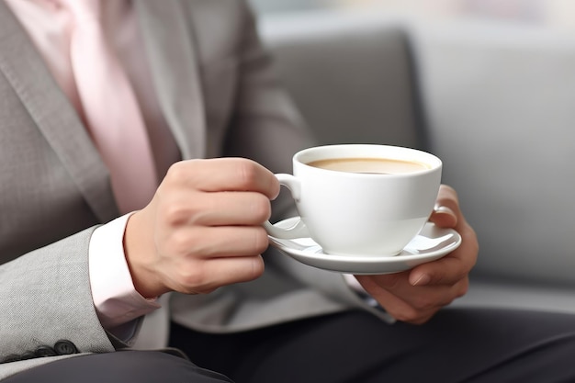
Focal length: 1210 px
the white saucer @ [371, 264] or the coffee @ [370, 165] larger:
The white saucer
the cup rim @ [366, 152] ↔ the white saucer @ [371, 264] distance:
10.2 cm
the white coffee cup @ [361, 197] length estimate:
11.6 cm
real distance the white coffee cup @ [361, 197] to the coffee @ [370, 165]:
6.4 cm
